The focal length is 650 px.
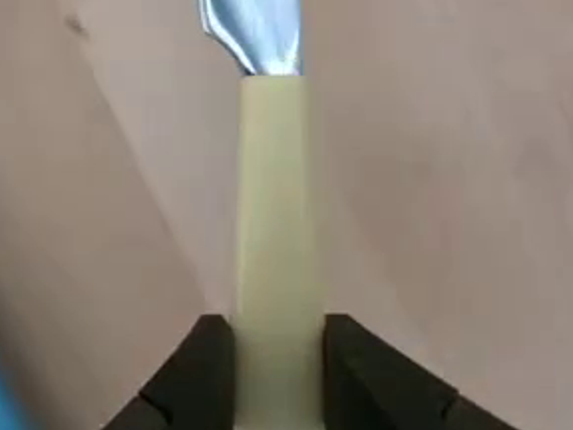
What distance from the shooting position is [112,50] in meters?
0.170

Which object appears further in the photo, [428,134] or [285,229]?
[428,134]

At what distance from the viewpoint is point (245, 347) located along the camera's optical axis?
0.309ft

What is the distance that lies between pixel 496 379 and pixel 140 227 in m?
0.102

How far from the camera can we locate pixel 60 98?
0.173 m

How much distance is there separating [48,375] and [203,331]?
0.348 feet

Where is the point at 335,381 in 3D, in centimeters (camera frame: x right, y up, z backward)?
(0.6, -2.2, -8.6)

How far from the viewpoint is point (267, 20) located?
101mm

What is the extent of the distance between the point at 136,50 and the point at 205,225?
51 mm

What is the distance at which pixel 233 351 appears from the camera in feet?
0.297

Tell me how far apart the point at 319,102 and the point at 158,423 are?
116 mm

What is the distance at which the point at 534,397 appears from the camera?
173mm

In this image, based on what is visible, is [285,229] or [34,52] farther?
[34,52]

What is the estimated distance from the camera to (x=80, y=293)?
0.178 m

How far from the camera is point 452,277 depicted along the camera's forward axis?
0.562 ft

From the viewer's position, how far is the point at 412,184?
16.9 centimetres

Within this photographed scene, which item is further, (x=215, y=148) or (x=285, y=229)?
(x=215, y=148)

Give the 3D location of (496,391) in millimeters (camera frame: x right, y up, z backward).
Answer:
(54, -46, -174)

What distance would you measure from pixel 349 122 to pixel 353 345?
87 millimetres

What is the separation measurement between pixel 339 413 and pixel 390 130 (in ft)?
0.318

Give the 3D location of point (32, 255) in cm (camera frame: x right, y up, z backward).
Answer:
(-7.3, -1.2, -17.8)
